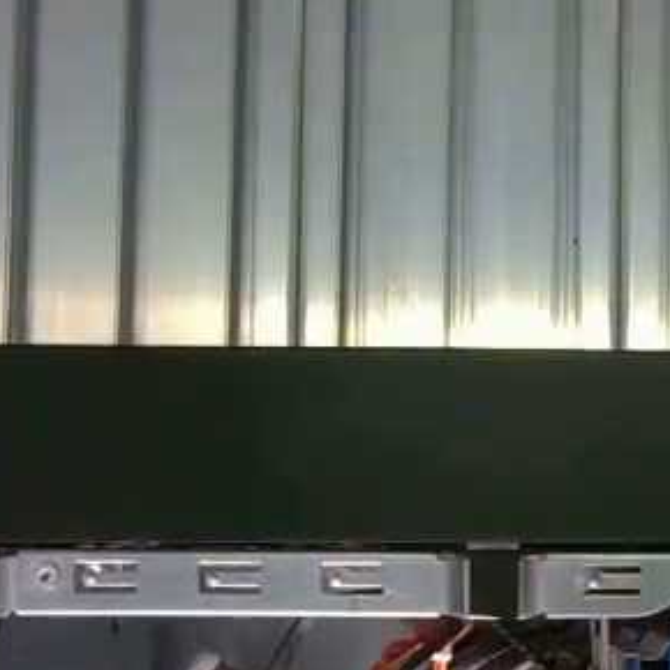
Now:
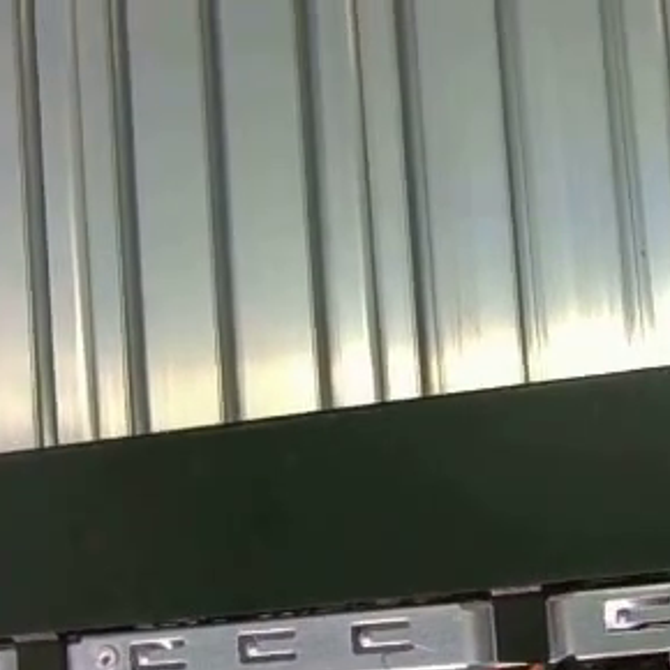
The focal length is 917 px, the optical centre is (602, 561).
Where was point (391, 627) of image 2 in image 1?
[363, 570]
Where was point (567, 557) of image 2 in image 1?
[544, 520]
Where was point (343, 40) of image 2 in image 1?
out of view
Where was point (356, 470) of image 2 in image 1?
[344, 411]
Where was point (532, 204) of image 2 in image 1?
[471, 178]
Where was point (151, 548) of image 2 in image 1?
[112, 466]
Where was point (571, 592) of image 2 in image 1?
[545, 554]
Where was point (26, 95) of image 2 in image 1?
out of view
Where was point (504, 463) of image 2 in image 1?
[495, 423]
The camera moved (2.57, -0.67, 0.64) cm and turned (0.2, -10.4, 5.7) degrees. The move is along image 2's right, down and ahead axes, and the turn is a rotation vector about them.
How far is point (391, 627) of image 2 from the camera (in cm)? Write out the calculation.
Same point in image 1: (363, 570)
Lens distortion: small
Without the rotation = (363, 570) rotated by (-0.2, 10.4, -5.7) degrees = (536, 588)
Parallax in x = 536 - 391 = 145 px
Pixels from centre = 536 - 602 = -66 px
Depth = (focal length * move right - pixels from centre * move ahead) / parallax = (917 * 2.57 - (-66) * 0.64) / 145 = (2356.69 - (-42.24)) / 145 = 2398.93 / 145 = 16.5 cm
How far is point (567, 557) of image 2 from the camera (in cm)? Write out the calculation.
Same point in image 1: (544, 520)
Lens distortion: small
Without the rotation = (544, 520) rotated by (-0.2, 10.4, -5.7) degrees = (707, 521)
Parallax in x = 707 - 567 = 140 px
Pixels from centre = 707 - 602 = 105 px
Depth = (focal length * move right - pixels from centre * move ahead) / parallax = (917 * 2.57 - 105 * 0.64) / 140 = (2356.69 - 67.2) / 140 = 2289.49 / 140 = 16.4 cm
